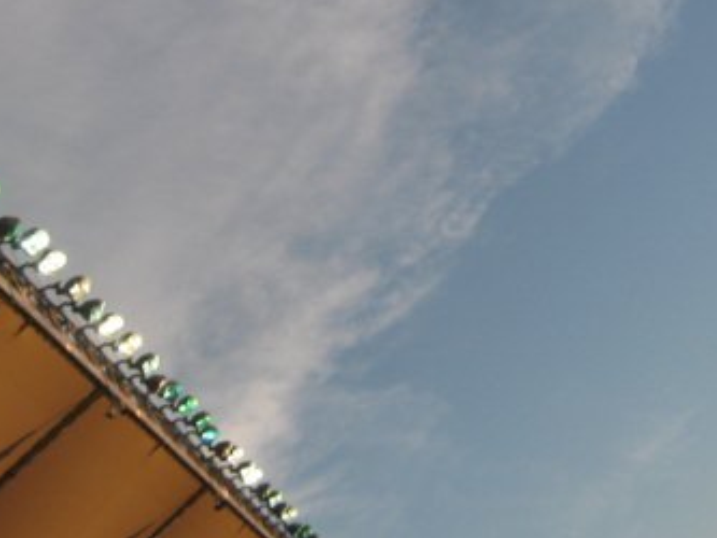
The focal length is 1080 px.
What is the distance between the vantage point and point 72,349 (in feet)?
59.8

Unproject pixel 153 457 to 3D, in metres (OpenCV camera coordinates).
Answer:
(-4.26, 3.92, 22.26)

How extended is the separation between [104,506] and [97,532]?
848 mm

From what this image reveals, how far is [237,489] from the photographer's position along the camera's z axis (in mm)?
25841

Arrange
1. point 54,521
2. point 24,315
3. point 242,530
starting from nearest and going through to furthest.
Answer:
1. point 24,315
2. point 54,521
3. point 242,530

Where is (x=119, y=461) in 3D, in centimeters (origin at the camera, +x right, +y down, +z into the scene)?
(-481, 388, 2146)

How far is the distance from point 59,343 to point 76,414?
2164mm

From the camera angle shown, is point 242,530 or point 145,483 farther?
point 242,530

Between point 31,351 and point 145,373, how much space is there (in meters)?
4.17

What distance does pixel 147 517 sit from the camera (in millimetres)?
23549

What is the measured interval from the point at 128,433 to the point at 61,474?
1.54 meters

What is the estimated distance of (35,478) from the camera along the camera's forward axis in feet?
65.2

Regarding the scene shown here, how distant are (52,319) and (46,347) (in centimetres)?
51

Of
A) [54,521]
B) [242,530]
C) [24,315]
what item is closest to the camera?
[24,315]

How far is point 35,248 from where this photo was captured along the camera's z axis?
17649mm

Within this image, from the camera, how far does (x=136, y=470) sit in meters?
22.1

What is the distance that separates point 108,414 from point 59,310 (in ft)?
8.31

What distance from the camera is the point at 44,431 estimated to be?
19066mm

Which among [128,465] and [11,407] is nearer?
[11,407]

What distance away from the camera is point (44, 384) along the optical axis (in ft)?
60.4

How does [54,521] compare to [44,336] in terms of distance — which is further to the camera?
[54,521]

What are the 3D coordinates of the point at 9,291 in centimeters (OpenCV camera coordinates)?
(-540, 36, 1631)

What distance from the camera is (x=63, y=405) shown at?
1914cm
